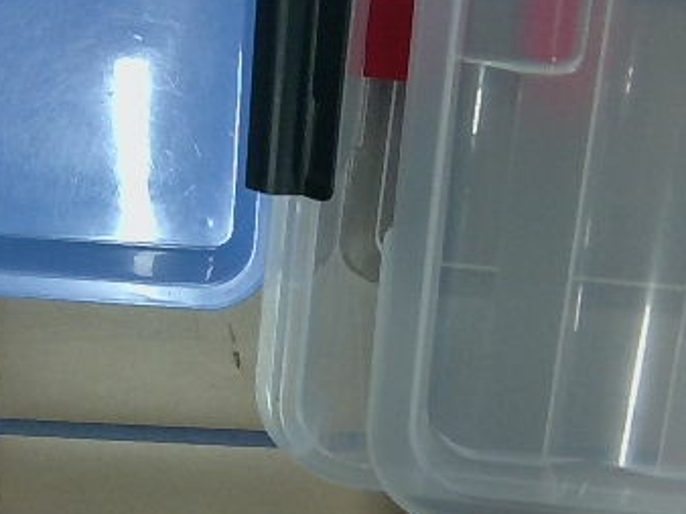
(1) From the surface at (59, 171), how far is the surface at (210, 55)?
Solution: 9.7 cm.
(2) distance from the surface at (53, 342) to the surface at (145, 232)?
Solution: 7.9 cm.
(3) how far is it the surface at (285, 78) to the surface at (163, 340)
Solution: 24.8 cm.
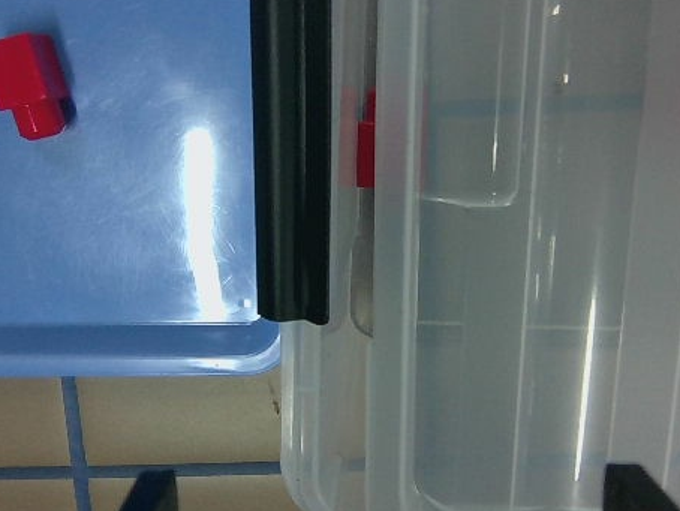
(4) From the surface at (60, 339), how far is the surface at (0, 298)?
Solution: 4.9 cm.
(5) distance from the surface at (128, 397) to the surface at (213, 288)?
Solution: 9.8 cm.
(6) how far is it the surface at (63, 283) to the surface at (232, 292)
Solution: 10.9 cm.
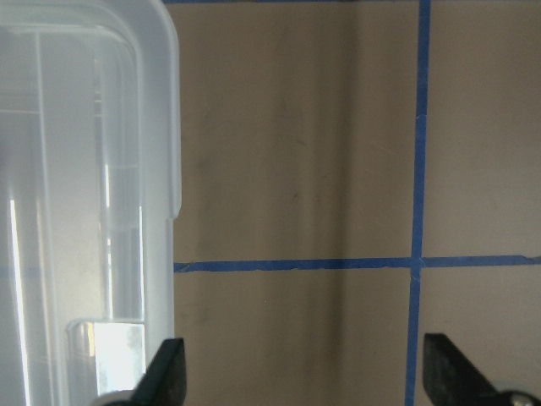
(7) From the surface at (197, 90), how far is the surface at (341, 66)?
Solution: 12.9 cm.
(8) distance from the surface at (191, 222) to the surface at (341, 286)?
Solution: 15.4 cm.
(9) how far is it the surface at (363, 51) to the surface at (182, 134)
Solution: 17.7 cm.
